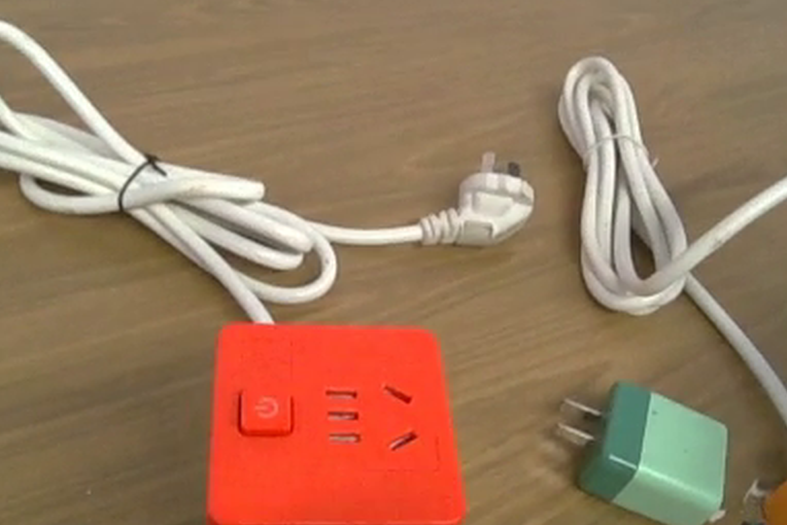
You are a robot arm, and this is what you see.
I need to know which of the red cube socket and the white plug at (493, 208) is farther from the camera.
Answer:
white plug
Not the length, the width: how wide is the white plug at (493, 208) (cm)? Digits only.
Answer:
3.4
